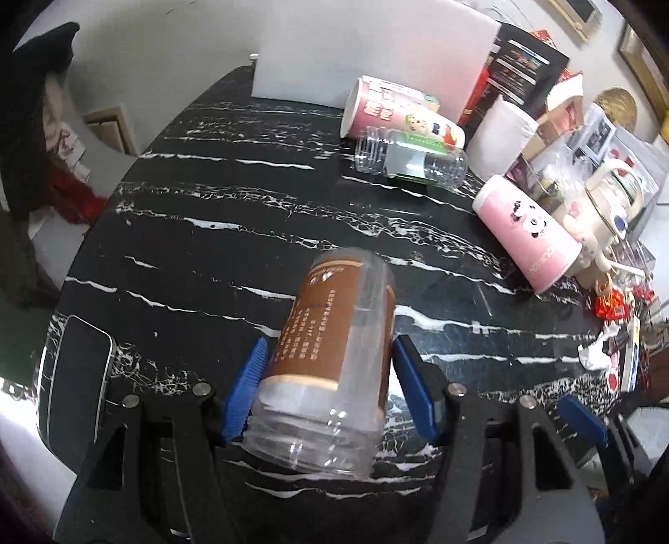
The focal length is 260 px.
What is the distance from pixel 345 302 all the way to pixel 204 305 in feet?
0.413

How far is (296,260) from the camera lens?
0.218m

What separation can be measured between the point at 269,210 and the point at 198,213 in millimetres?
73

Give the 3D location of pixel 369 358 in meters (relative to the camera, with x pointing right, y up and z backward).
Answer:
(0.016, -0.038, -0.102)

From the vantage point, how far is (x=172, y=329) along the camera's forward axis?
170 mm

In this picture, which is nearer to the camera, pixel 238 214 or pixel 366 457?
pixel 366 457

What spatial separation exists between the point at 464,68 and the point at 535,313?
1.187 ft

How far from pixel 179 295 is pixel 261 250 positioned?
0.081 metres

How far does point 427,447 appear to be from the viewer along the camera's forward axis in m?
0.155

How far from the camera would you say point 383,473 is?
142 mm

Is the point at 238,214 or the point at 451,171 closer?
the point at 238,214

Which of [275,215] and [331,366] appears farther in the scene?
[275,215]

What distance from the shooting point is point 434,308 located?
0.217 m

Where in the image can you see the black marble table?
(234, 234)

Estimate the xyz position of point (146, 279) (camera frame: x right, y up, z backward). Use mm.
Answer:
(-160, -10, -184)

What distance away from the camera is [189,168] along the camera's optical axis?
254 millimetres

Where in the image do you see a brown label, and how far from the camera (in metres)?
(330, 356), 0.097 metres

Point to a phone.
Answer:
(75,373)

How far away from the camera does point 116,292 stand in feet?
0.562

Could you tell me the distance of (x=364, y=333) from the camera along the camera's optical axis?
0.108 m
